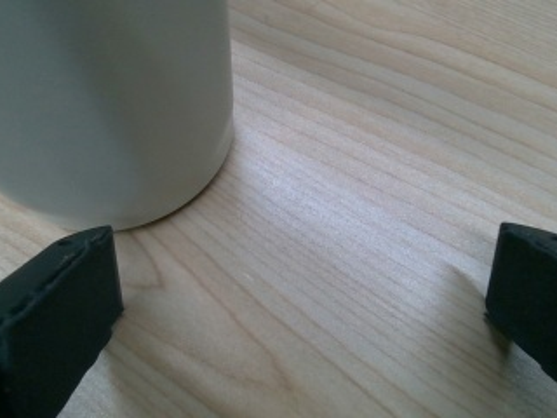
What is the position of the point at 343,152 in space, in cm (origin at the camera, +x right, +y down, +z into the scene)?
(2.1, -1.8, 12.1)

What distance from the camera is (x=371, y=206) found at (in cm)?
11.3

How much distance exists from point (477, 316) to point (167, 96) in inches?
3.64

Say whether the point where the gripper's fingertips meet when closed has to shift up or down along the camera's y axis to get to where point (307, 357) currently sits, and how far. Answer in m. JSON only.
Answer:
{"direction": "down", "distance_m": 0.030}

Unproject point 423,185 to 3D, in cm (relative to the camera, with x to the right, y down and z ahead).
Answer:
(4.4, -0.7, 11.6)

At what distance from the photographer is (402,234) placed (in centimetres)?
10.9

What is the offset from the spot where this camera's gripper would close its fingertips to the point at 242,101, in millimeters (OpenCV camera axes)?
(-18, -43, 17)

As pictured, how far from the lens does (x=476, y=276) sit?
0.341 feet

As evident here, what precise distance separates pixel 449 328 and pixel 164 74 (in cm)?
9.0

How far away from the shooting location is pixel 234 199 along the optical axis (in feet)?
0.371

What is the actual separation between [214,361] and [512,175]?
0.104 metres

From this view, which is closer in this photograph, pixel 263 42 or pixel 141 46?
pixel 141 46

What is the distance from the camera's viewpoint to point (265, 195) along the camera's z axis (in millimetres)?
114

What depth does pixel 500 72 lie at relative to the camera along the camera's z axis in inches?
5.44

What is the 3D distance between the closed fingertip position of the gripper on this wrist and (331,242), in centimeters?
1.1

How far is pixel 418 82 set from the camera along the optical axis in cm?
13.5

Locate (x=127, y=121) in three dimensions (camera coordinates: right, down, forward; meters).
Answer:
(-0.028, -0.016, 0.070)

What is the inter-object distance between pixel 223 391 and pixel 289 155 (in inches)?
2.74

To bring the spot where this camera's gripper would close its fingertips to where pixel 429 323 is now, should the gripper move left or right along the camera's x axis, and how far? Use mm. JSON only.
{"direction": "right", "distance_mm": 33}

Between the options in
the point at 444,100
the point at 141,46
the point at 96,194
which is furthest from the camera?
the point at 444,100

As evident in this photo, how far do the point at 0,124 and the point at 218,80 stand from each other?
44mm

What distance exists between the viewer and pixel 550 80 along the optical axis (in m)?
0.137

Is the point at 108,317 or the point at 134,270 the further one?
the point at 134,270

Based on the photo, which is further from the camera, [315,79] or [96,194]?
[315,79]

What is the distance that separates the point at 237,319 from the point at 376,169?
2.43 inches

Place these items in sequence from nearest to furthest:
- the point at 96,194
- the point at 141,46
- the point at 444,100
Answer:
the point at 141,46
the point at 96,194
the point at 444,100

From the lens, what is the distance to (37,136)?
0.211 ft
